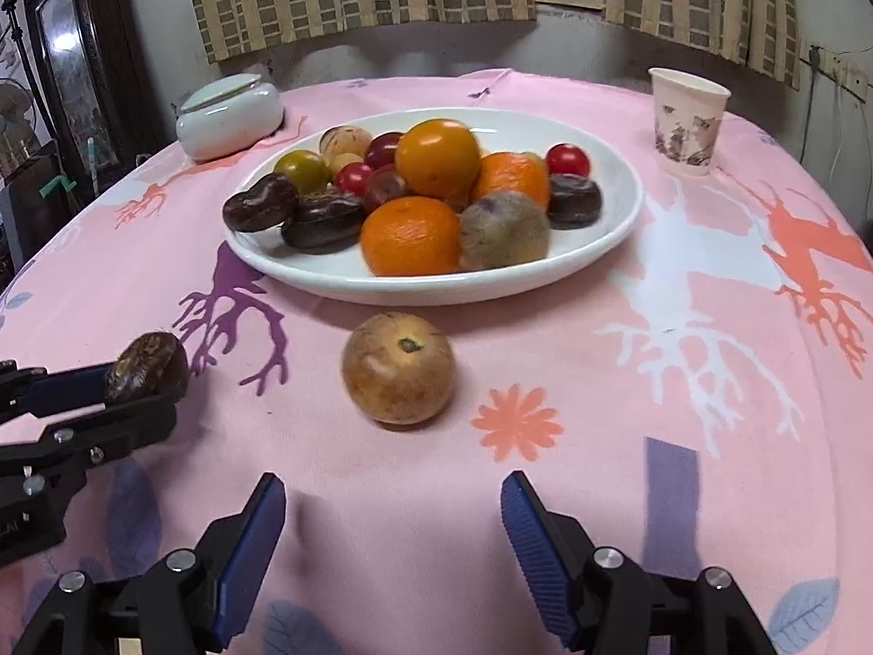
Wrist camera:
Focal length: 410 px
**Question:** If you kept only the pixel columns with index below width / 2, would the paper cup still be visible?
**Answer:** No.

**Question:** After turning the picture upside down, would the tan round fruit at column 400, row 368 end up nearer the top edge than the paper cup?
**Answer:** Yes.

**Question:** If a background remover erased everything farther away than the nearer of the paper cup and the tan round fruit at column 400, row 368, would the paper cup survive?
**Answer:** No.

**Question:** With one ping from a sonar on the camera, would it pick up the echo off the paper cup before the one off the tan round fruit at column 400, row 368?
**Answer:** No.

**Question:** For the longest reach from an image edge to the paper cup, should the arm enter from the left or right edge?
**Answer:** Left.

